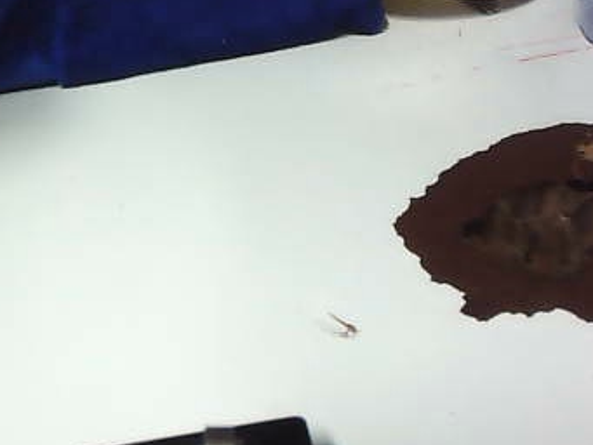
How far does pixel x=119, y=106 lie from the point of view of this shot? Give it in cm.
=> 33.6cm
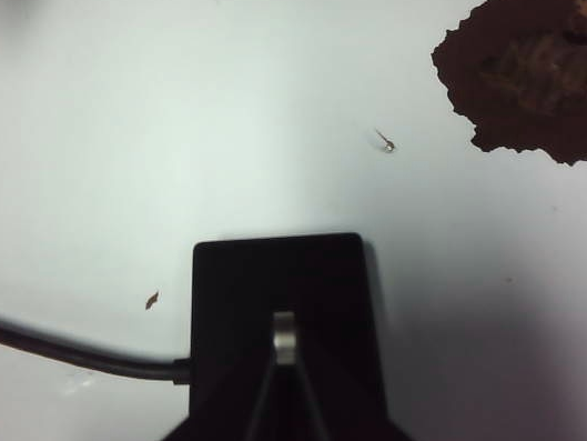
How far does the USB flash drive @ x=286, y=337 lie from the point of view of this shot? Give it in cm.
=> 9.5cm
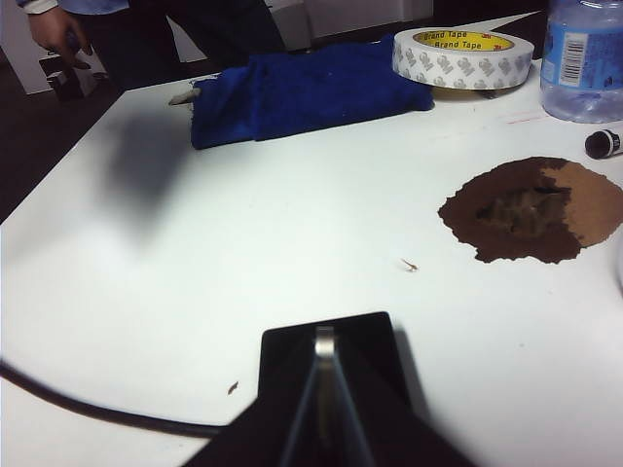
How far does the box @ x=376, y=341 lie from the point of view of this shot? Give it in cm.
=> 16.3cm
